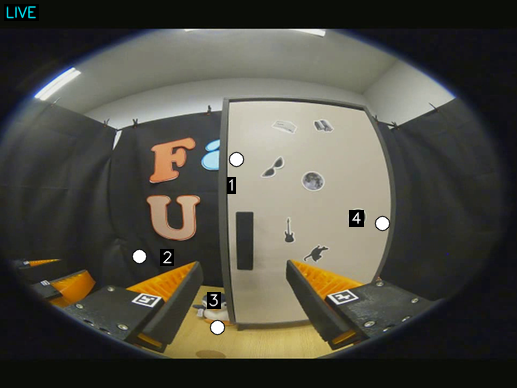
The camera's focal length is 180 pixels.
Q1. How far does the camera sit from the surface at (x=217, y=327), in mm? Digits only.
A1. 560

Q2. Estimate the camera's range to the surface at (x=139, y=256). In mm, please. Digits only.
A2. 846

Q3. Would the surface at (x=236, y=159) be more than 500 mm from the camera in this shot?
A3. no

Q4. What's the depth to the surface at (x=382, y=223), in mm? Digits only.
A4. 318

